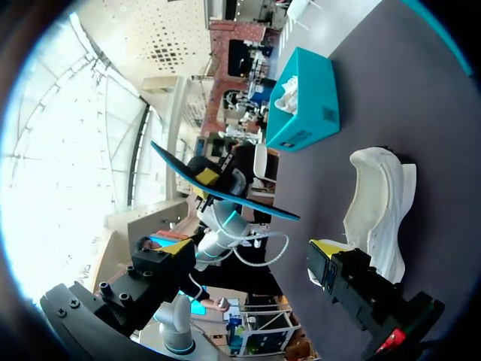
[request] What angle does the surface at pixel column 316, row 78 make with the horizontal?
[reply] roughly 90 deg
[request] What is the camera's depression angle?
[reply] roughly 4 deg
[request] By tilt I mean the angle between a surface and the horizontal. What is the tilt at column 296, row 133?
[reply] roughly 89 deg
